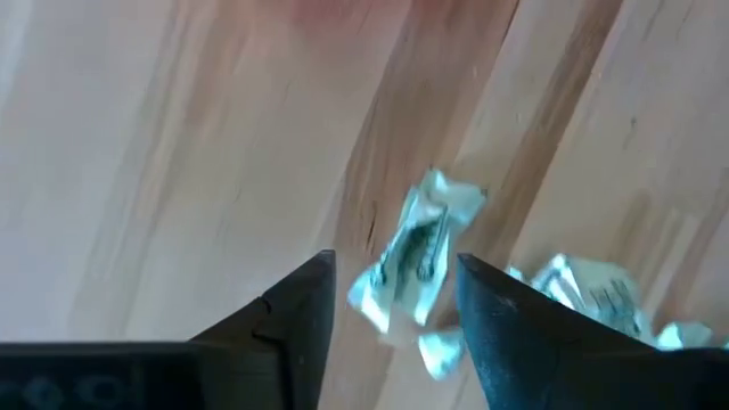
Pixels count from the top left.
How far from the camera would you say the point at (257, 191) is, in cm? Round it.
Roughly 16 centimeters from the viewpoint.
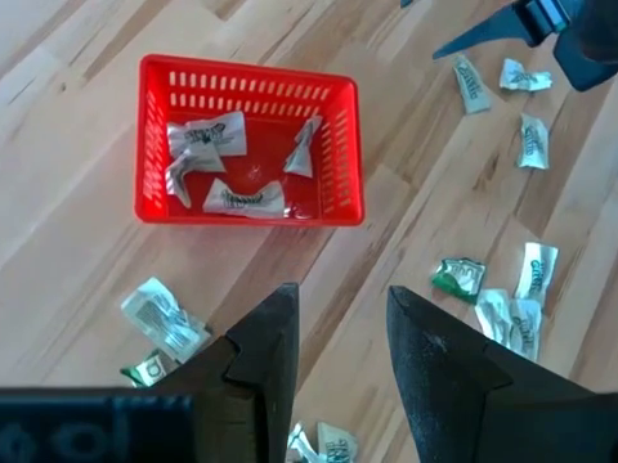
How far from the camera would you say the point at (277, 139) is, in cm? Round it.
Roughly 35 centimeters from the viewpoint.
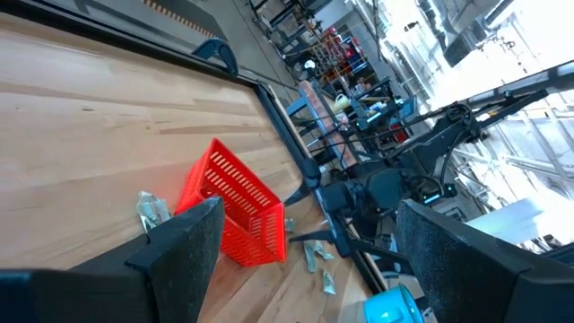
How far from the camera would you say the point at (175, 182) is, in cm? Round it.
Roughly 36 centimeters from the viewpoint.
